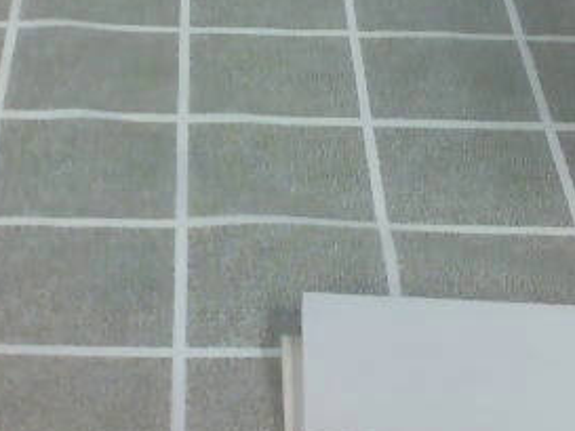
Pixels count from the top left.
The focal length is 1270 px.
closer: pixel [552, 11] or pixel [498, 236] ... Pixel [498, 236]
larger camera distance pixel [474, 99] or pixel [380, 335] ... Pixel [474, 99]
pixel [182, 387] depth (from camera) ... 10.5 inches
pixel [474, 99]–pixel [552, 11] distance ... 2.0 inches
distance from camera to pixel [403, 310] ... 11.2 inches
